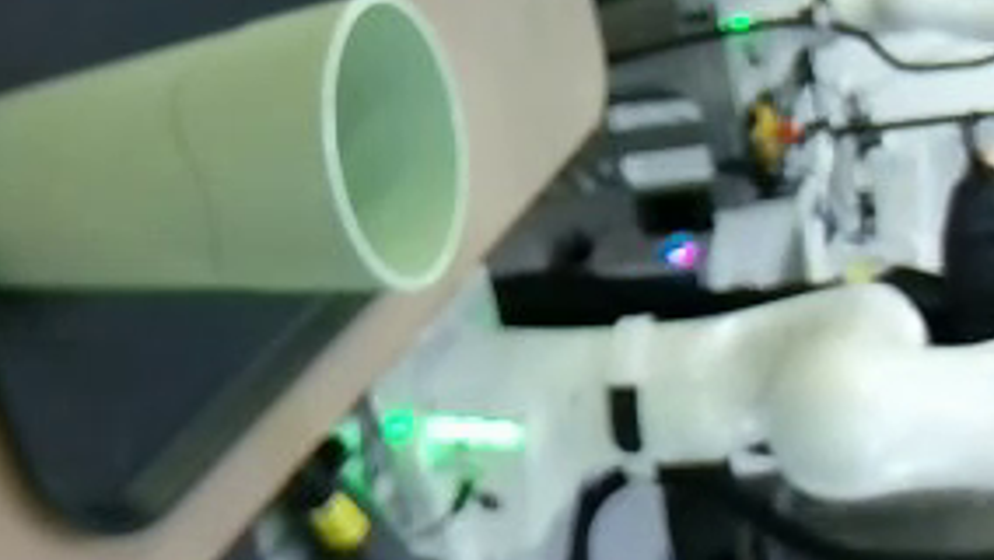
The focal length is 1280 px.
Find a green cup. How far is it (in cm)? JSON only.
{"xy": [204, 148], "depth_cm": 34.3}
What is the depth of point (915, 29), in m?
2.136
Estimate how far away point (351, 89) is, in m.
0.400
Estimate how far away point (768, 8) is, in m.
2.406
